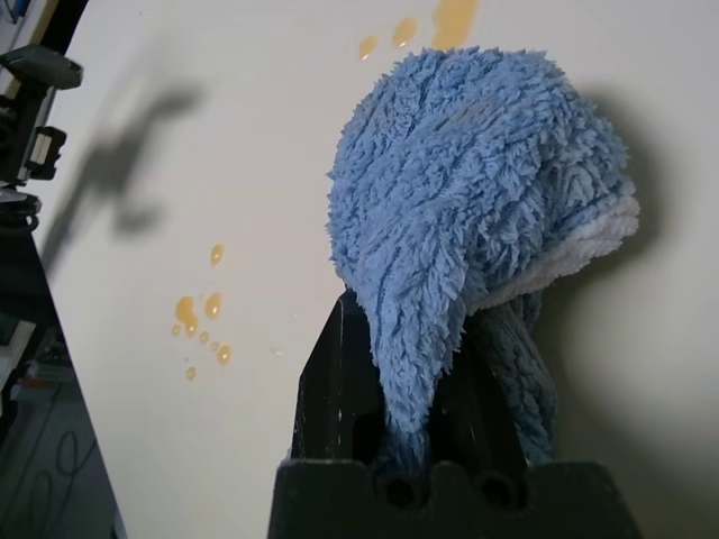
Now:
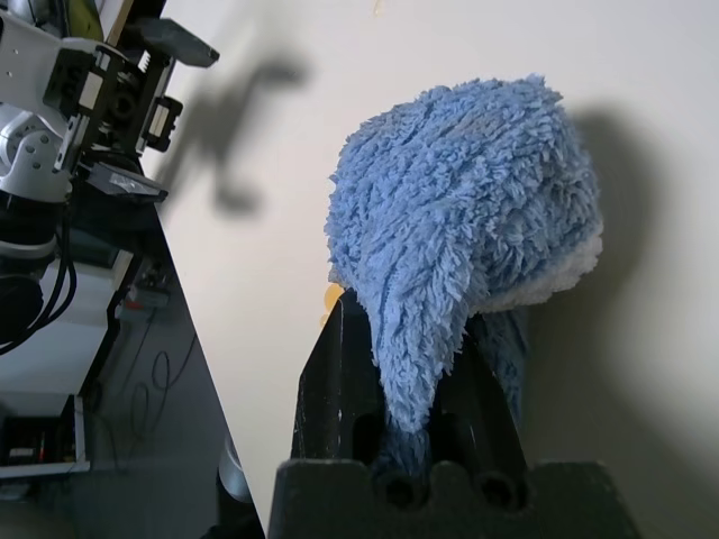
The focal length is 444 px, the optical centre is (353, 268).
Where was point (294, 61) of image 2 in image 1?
[184, 98]
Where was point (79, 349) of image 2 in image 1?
out of view
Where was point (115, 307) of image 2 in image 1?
[11, 387]
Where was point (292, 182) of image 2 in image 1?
[183, 198]
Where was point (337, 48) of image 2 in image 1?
[218, 84]
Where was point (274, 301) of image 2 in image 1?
[168, 304]
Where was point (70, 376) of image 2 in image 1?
out of view
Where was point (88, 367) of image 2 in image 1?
out of view
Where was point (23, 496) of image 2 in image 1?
out of view
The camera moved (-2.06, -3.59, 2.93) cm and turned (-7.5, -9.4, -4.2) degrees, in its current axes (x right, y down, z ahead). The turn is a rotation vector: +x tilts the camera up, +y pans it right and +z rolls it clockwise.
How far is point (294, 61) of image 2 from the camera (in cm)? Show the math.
In image 1: (184, 98)
Lens distortion: small
Without the rotation = (184, 98) rotated by (7.5, 9.4, 4.2) degrees = (270, 28)
Shift in y = 28 - 61 = -33 px
Pixels from centre = 28 - 268 = -240 px
Depth = (focal length · move down - pixels from centre · move ahead) / shift = (444 · (-3.59) - (-240) · 2.93) / (-33) = (-1593.96 - (-703.2)) / (-33) = -890.76 / (-33) = 27.0 cm
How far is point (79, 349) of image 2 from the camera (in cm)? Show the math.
In image 1: out of view, so can't triangulate
Estimated depth ≈ 240.6 cm
